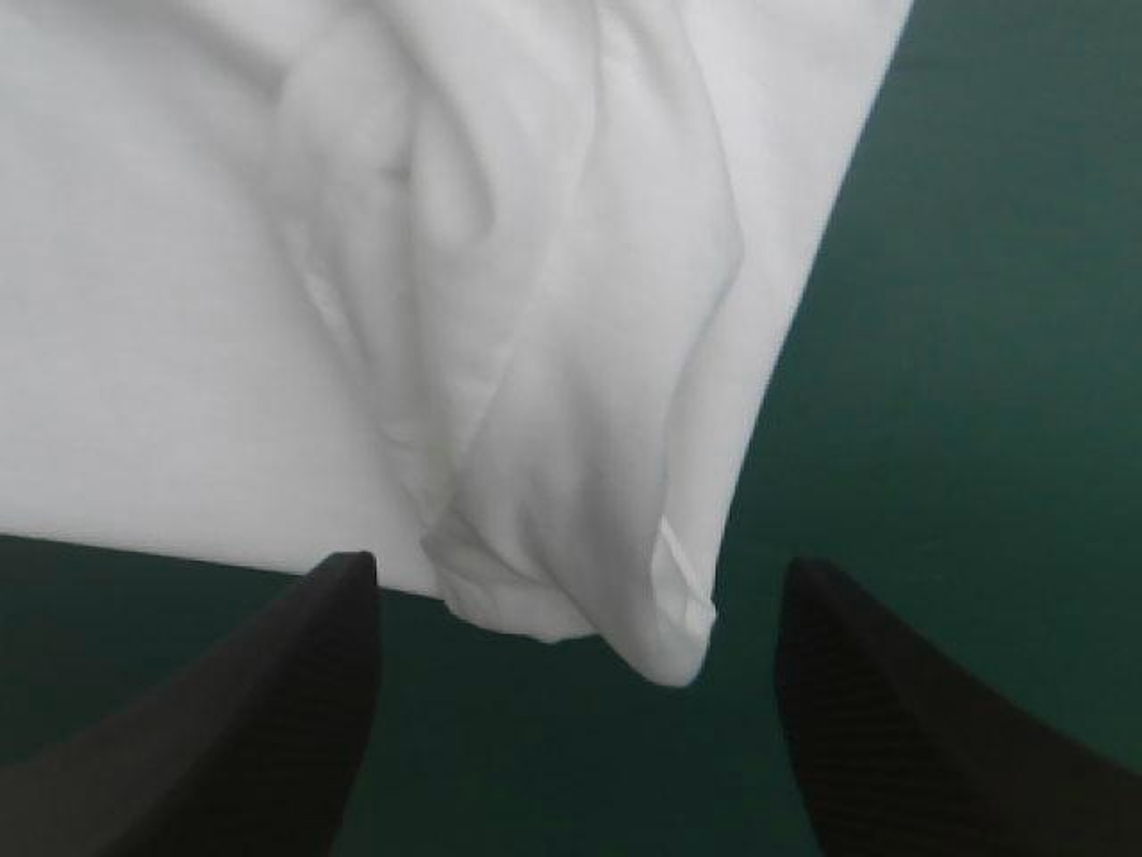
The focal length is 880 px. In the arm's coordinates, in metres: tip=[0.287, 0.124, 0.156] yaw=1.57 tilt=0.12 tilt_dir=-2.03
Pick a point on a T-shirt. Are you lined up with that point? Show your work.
T-shirt: at (537, 357)
Where the gripper would land: (597, 513)
Error right in the picture ≈ -0.011 m
Error up in the picture ≈ 0.028 m
Picture right, in the arm's axes = (cos(yaw), sin(yaw)) = (cos(1.57), sin(1.57)) = (0.001, 1.000)
Picture up, in the arm's axes = (-sin(yaw), cos(yaw)) = (-1.000, 0.001)
Move = error right * picture right + error up * picture up = -0.011 * (0.001, 1.000) + 0.028 * (-1.000, 0.001) = (-0.028, -0.011) m
Target = tip + move = (0.287, 0.124) + (-0.028, -0.011) = (0.259, 0.113) m
Distance to move = sqrt((-0.028)^2 + (-0.011)^2) = 0.030 m
Lined up (within 0.02 m)? 0.030 >= 0.02, so no
